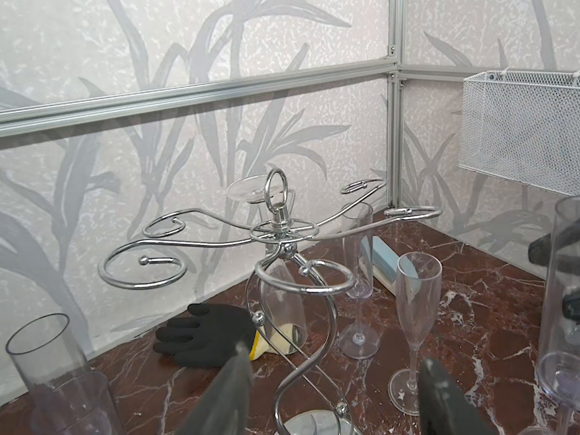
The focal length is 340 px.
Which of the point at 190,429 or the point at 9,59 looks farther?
the point at 9,59

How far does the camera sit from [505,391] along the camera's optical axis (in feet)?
1.562

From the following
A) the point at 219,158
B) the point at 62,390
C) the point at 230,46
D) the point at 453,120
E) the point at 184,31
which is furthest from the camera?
the point at 453,120

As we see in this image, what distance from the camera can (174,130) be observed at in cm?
63.9

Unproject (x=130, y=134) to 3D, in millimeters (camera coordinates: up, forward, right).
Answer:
(135, 604, -267)

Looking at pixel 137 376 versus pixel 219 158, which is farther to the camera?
pixel 219 158

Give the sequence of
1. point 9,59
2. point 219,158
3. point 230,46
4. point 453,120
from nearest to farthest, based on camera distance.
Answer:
point 9,59, point 230,46, point 219,158, point 453,120

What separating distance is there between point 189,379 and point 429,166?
0.723 metres

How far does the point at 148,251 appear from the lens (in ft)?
2.262

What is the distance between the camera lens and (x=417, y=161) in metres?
0.919

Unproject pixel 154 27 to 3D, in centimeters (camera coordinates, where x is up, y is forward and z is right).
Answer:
(29.7, 56.5, -22.1)

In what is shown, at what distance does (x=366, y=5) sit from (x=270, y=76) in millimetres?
324

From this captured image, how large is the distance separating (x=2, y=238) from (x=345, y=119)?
2.251 ft

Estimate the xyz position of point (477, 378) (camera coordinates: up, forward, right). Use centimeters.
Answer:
(-22.6, 50.1, 28.6)

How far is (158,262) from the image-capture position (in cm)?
70.4

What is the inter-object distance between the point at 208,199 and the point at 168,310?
228 millimetres

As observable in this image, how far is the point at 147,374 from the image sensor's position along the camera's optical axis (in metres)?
0.606

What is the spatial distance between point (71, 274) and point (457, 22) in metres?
0.901

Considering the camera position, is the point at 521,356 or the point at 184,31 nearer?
the point at 521,356

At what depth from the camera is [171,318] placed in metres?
0.681

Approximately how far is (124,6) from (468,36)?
67.7 cm

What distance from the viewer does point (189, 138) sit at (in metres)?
0.659

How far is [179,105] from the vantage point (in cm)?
60.0
